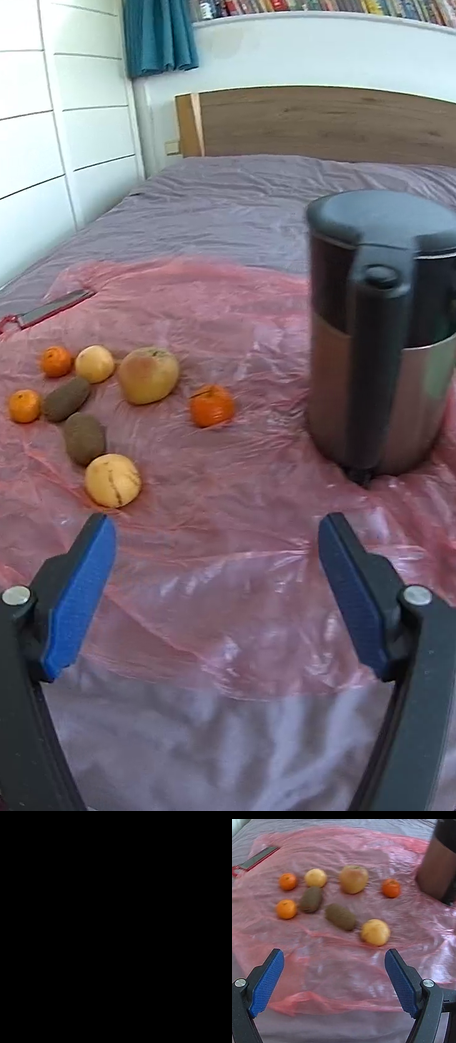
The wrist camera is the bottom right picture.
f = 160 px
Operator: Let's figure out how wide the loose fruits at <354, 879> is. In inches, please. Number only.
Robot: 2.8
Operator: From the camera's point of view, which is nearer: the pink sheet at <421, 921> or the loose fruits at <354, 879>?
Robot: pink sheet
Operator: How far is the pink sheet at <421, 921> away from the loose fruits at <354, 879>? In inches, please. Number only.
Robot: 6.9
